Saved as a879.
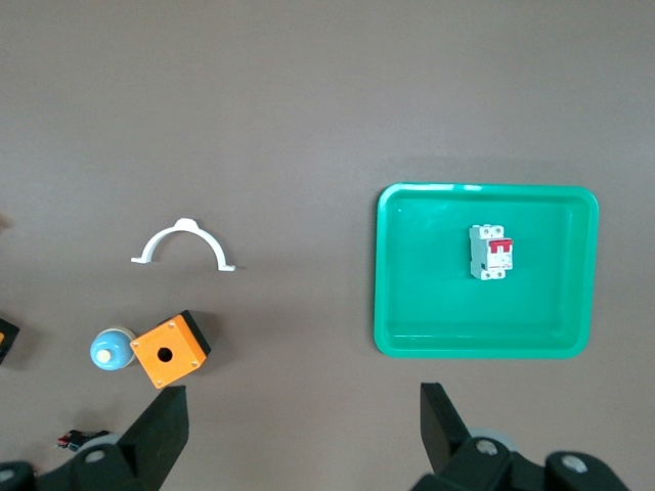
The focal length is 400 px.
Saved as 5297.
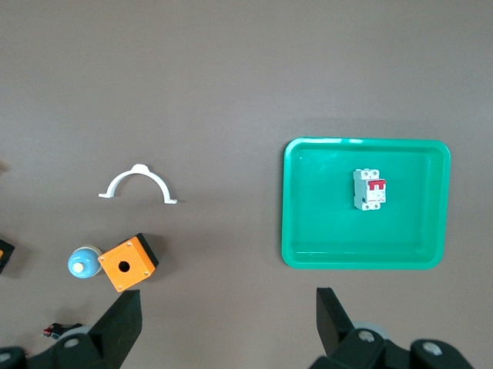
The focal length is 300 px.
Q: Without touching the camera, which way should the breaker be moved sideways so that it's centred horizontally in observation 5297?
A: left
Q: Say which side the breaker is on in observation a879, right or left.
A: right
